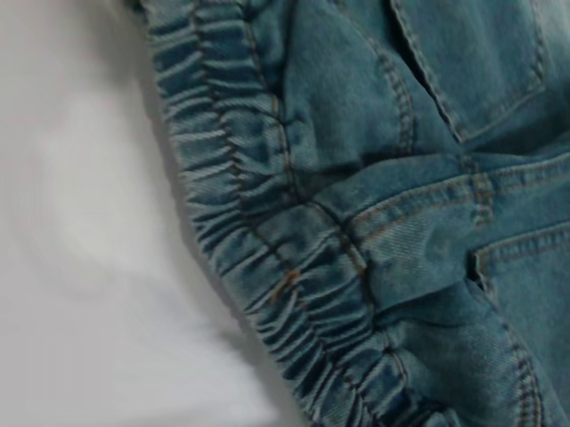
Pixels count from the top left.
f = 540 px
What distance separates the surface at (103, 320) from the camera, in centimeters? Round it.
That's 19cm.
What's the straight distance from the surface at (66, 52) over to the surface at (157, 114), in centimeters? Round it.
Approximately 4cm.
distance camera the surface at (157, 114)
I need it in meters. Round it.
I'd estimate 0.21m.
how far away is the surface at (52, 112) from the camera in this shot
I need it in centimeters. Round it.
About 19cm.
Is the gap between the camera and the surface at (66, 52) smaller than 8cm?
No
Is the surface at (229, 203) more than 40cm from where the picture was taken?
No
